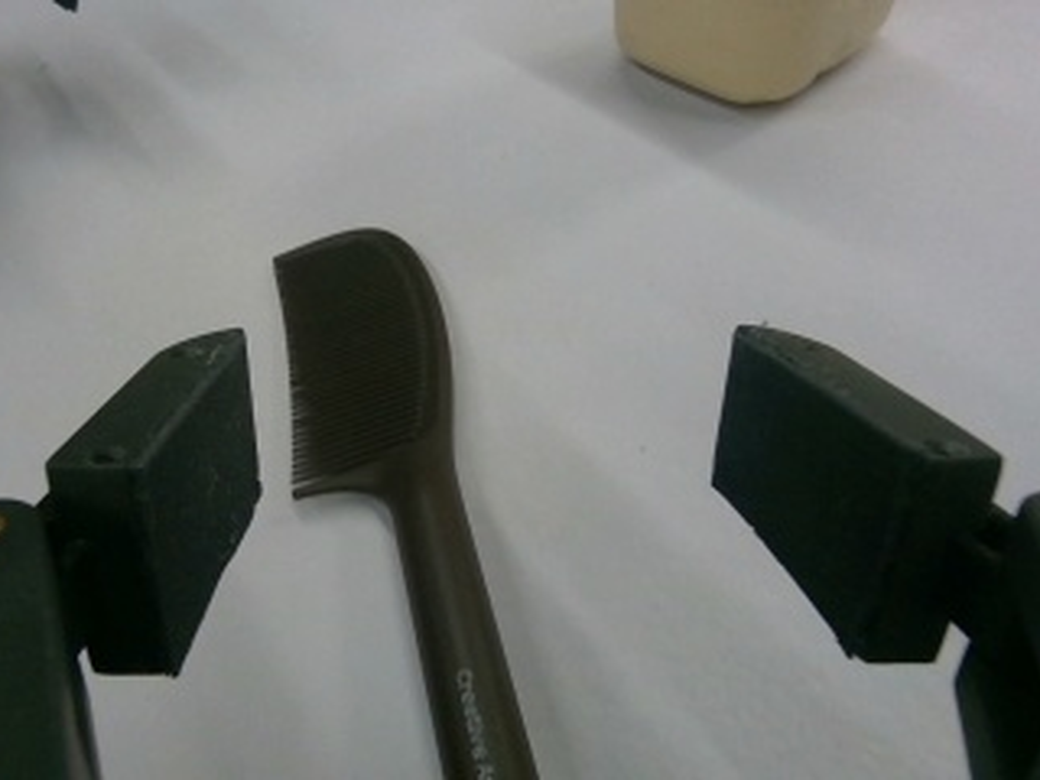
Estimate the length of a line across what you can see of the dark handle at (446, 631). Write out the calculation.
True size ≈ 1.7 cm
Endpoints: (418, 639), (491, 621)
Apparent size = √((491 − 418)² + (639 − 621)²) = 75 px
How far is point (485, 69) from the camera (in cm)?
31.0
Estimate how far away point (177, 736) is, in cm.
16.6
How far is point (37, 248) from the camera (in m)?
0.290
